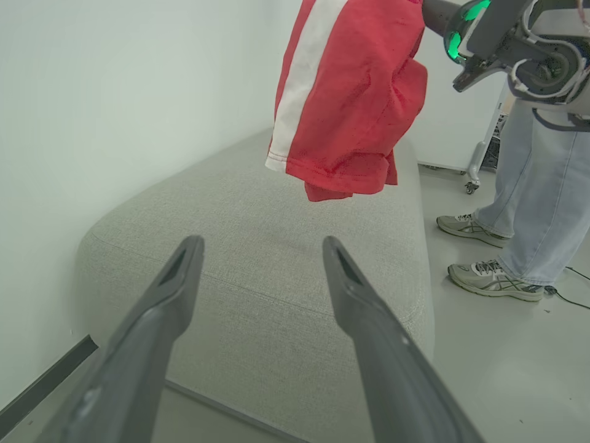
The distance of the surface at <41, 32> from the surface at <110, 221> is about 28cm.
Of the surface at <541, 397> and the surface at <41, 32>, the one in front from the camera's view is the surface at <41, 32>.
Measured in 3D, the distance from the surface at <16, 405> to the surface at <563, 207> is 124cm.
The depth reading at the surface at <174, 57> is 59cm.
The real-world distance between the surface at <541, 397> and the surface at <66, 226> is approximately 99cm.
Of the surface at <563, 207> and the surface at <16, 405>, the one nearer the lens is the surface at <16, 405>.
